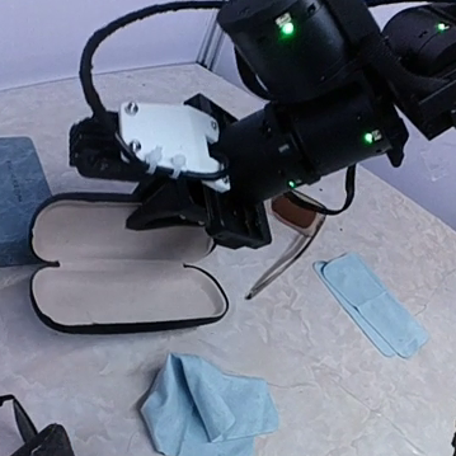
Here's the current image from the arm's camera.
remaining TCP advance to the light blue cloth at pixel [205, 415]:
14 centimeters
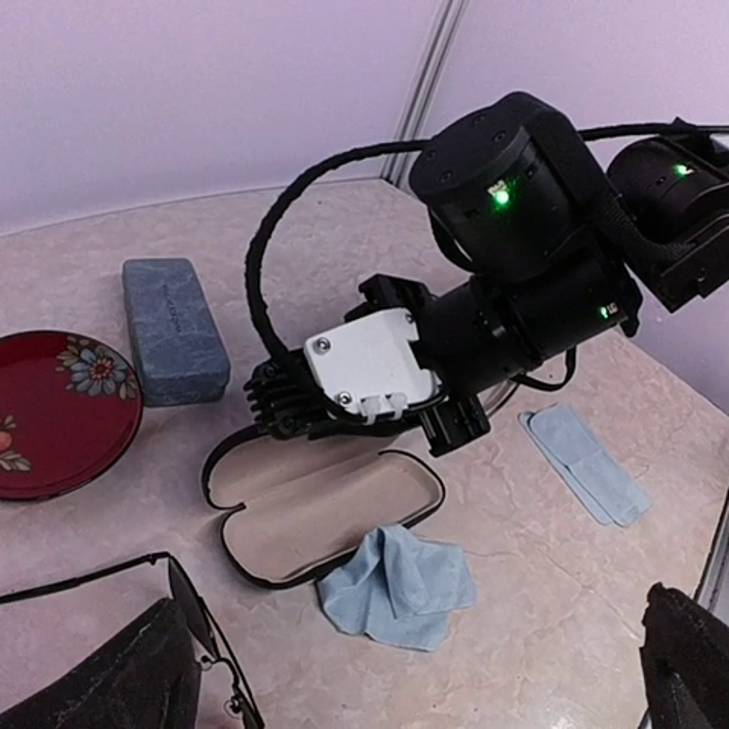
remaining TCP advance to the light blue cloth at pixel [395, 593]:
15 centimeters
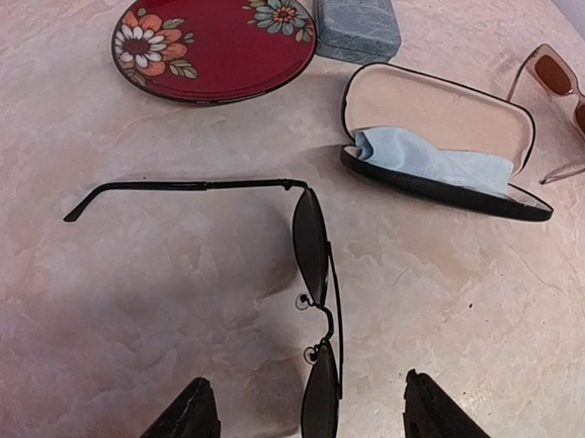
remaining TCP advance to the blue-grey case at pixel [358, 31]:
22 centimeters
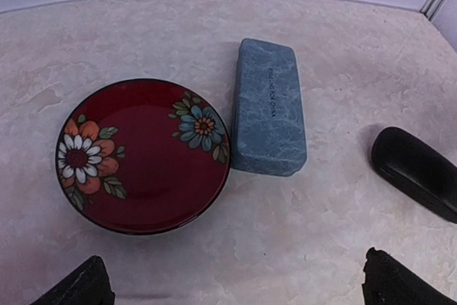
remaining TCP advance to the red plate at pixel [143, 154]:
17 centimeters
